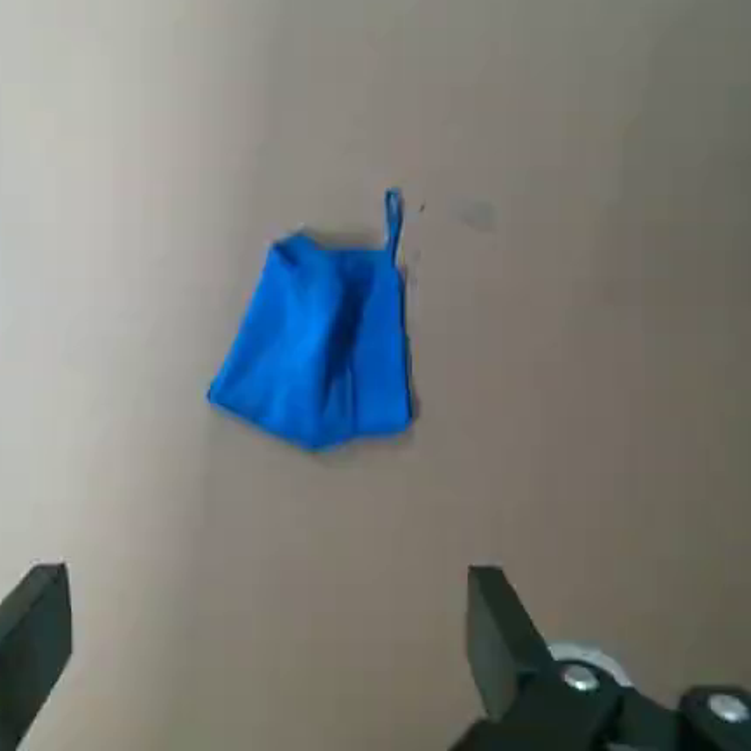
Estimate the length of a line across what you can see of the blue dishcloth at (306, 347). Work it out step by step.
True size ~ 16.8 cm
Edge pixels: (301, 234), (311, 447)
Size in the image = sqrt((311 - 301)**2 + (447 - 234)**2) = 213 px
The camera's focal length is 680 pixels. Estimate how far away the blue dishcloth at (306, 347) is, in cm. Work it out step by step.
Distance from the camera = focal length * true size / size in the image = 680 * 16.8 / 213 = 53.6 cm
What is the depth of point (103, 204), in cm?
49.2
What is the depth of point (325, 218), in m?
0.51
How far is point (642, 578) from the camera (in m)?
0.60
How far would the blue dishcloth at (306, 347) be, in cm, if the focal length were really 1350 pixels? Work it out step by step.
Distance from the camera = focal length * true size / size in the image = 1350 * 16.8 / 213 = 106.5 cm
